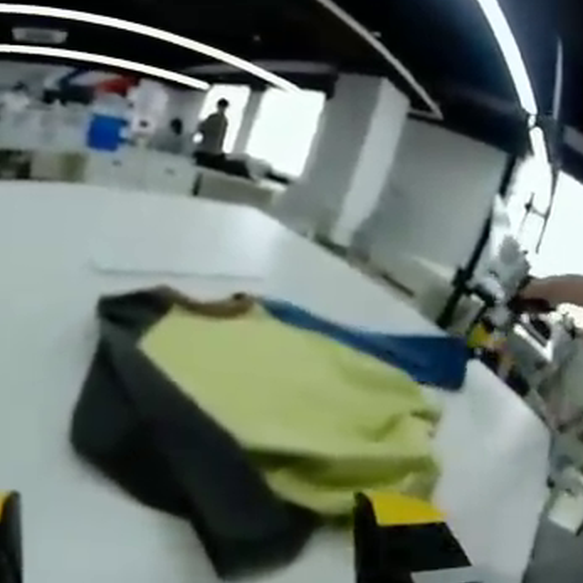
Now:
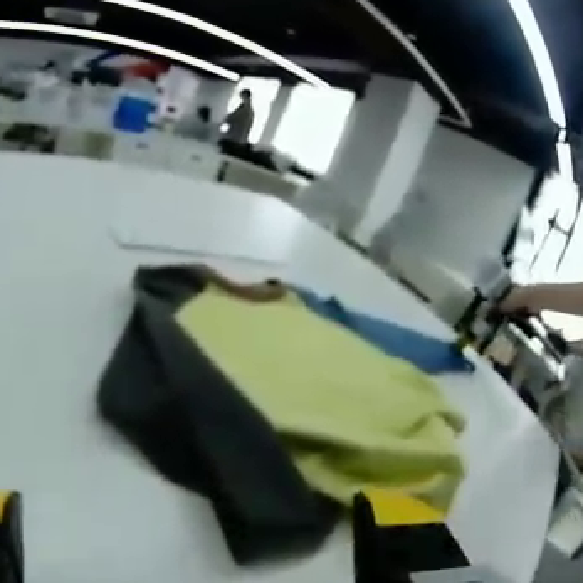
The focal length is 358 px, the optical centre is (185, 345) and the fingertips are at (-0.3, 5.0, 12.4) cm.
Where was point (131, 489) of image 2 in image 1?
[108, 516]
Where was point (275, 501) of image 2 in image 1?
[246, 518]
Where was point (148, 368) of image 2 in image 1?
[115, 399]
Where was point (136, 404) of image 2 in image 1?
[106, 436]
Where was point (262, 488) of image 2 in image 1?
[233, 506]
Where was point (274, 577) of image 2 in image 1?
out of view
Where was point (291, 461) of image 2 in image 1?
[260, 477]
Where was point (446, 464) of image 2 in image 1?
[419, 465]
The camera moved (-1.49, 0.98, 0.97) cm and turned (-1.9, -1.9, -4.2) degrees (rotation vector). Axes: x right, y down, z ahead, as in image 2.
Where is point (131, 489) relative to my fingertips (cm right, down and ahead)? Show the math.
Match in image 1: (108, 516)
Lens distortion: too large to triangulate
Depth ≈ 18.1 cm
Right of the camera ≈ -2.9 cm
Down from the camera ≈ 7.8 cm
Offset = (right, down, depth) − fingertips = (-2.9, 7.8, 18.1) − (-0.3, 5.0, 12.4) = (-2.6, 2.8, 5.7) cm
Between the fingers? no
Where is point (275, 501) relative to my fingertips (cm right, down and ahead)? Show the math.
Match in image 1: (246, 518)
Lens distortion: too large to triangulate
Depth ≈ 16.8 cm
Right of the camera ≈ 4.7 cm
Down from the camera ≈ 8.1 cm
Offset = (right, down, depth) − fingertips = (4.7, 8.1, 16.8) − (-0.3, 5.0, 12.4) = (5.0, 3.1, 4.4) cm
Between the fingers? no
